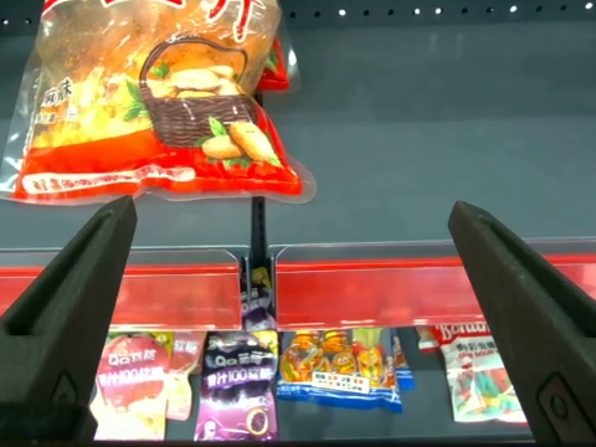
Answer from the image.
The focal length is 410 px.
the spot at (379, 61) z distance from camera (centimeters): 44.7
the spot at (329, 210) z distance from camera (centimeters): 30.4
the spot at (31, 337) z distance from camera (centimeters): 7.1
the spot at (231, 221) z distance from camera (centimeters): 30.1
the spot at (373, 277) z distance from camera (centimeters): 28.6
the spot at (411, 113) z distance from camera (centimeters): 38.2
